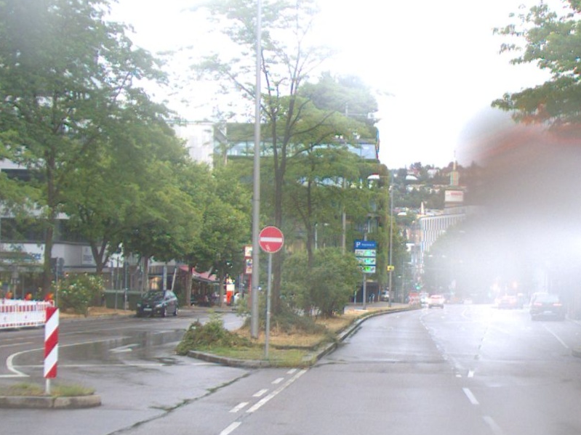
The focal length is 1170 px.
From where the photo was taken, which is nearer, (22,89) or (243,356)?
(243,356)

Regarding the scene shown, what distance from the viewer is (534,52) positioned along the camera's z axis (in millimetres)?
35501

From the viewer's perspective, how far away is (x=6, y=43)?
53617 mm

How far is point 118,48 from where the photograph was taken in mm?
62092

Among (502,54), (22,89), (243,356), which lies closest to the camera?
(243,356)

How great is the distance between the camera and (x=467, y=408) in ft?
54.8

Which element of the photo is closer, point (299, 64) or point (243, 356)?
point (243, 356)

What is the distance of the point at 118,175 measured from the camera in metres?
62.0

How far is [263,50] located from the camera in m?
35.9

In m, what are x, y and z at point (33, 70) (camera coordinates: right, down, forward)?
(-11.72, -6.39, 56.44)

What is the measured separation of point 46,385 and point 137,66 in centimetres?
4607

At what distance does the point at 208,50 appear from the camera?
3950 cm

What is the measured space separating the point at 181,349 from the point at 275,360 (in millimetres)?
5554

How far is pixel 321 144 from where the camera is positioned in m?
42.4

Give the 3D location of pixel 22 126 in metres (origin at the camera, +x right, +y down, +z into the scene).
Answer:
(-11.61, -3.73, 53.43)

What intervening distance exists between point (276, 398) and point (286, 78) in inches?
765

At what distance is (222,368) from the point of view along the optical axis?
25751 mm

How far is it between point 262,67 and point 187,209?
3857 cm

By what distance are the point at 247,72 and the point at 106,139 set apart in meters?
24.2

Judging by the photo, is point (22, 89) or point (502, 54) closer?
point (502, 54)

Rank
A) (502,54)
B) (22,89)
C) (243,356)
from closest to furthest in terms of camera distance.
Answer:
(243,356) < (502,54) < (22,89)

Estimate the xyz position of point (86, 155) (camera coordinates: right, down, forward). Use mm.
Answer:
(-10829, -3145, 64922)

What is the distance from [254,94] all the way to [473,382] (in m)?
19.4
